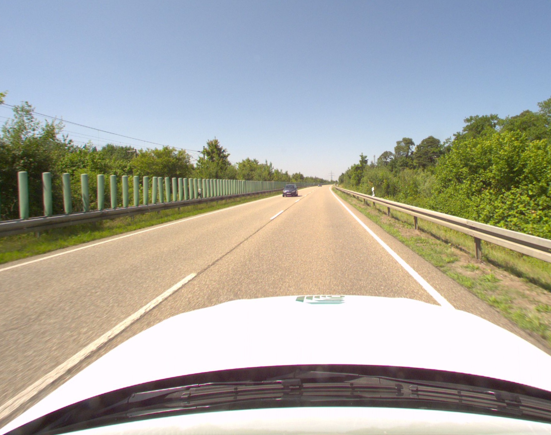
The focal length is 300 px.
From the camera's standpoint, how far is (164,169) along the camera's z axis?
2435 cm

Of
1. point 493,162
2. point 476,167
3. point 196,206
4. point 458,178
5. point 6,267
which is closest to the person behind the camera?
point 6,267

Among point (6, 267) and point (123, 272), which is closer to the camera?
point (123, 272)

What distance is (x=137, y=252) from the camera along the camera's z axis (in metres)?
7.58

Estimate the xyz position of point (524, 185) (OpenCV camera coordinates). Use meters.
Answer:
(7.97, -0.95, 8.60)

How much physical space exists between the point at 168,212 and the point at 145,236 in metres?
6.33

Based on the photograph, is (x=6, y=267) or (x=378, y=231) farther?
(x=378, y=231)

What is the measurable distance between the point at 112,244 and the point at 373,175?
3195 cm

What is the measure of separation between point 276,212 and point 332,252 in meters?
10.1

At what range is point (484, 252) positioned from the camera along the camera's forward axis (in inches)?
252

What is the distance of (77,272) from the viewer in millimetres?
6058

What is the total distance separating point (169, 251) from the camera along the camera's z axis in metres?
7.57

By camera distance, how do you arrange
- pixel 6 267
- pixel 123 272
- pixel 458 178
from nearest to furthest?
pixel 123 272
pixel 6 267
pixel 458 178

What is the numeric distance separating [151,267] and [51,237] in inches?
195

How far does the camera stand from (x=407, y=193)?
1072 inches

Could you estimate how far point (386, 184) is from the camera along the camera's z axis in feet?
111

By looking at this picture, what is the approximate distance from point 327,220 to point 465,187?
586cm

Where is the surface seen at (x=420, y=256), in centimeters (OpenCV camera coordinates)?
(302, 81, 600)

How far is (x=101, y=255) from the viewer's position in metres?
7.36

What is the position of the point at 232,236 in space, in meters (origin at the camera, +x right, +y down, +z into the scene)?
(-1.22, 0.52, 9.36)

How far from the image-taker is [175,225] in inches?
481

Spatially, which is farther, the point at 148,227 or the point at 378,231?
the point at 148,227

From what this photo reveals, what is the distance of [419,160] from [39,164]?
249 feet
